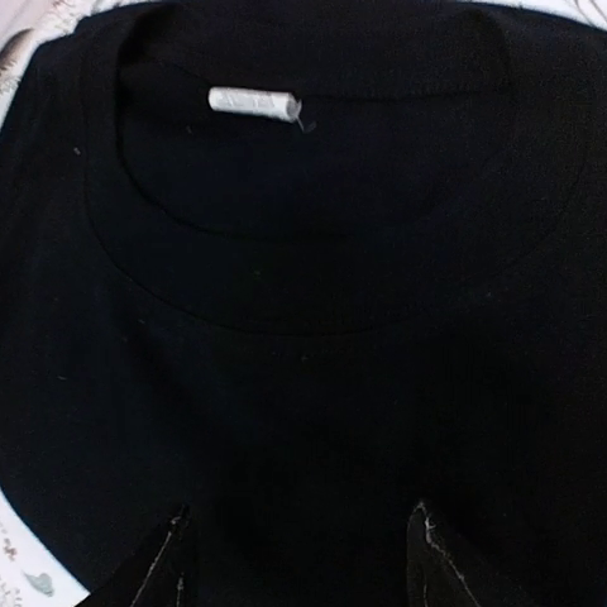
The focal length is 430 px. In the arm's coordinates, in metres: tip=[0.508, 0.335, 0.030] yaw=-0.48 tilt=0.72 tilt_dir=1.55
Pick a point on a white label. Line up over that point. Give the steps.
White label: pixel (281, 106)
Spot straight below the gripper: (312, 512)
Offset right in the picture ≈ -0.004 m
Offset up in the picture ≈ 0.112 m
Picture right, in the arm's axes = (cos(yaw), sin(yaw)) = (cos(-0.48), sin(-0.48)) = (0.887, -0.462)
Picture up, in the arm's axes = (-sin(yaw), cos(yaw)) = (0.462, 0.887)
Move = offset right * picture right + offset up * picture up = -0.004 * (0.887, -0.462) + 0.112 * (0.462, 0.887) = (0.048, 0.101) m
Goal = tip + move = (0.508, 0.335) + (0.048, 0.101) = (0.556, 0.436) m
Distance to move = sqrt(0.048^2 + 0.101^2) = 0.112 m
Lined up before the move (within 0.02 m)? 0.112 >= 0.02, so no
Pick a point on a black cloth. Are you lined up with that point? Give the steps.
Black cloth: pixel (295, 331)
Spot straight below the gripper: (312, 512)
Offset right in the picture ≈ -0.003 m
Offset up in the picture ≈ 0.047 m
Picture right, in the arm's axes = (cos(yaw), sin(yaw)) = (cos(-0.48), sin(-0.48)) = (0.887, -0.462)
Picture up, in the arm's axes = (-sin(yaw), cos(yaw)) = (0.462, 0.887)
Move = offset right * picture right + offset up * picture up = -0.003 * (0.887, -0.462) + 0.047 * (0.462, 0.887) = (0.019, 0.043) m
Goal = tip + move = (0.508, 0.335) + (0.019, 0.043) = (0.527, 0.378) m
Distance to move = sqrt(0.019^2 + 0.043^2) = 0.047 m
Lined up (within 0.02 m)? 0.047 >= 0.02, so no
